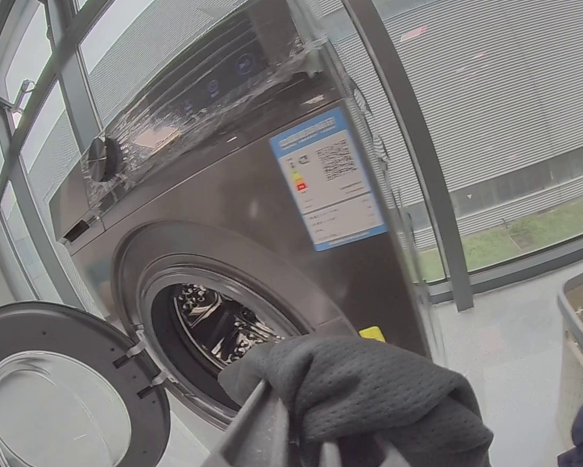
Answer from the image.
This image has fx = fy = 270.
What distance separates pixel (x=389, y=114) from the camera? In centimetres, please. About 81.4 centimetres from the camera.
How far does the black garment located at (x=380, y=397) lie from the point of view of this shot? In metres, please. It's 0.064 metres away.
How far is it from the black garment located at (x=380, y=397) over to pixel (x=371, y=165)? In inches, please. The distance is about 7.1 inches.
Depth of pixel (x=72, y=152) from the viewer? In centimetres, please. Looks like 130.6 centimetres.
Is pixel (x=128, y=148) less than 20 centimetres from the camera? no
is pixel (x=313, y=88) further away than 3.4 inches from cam yes
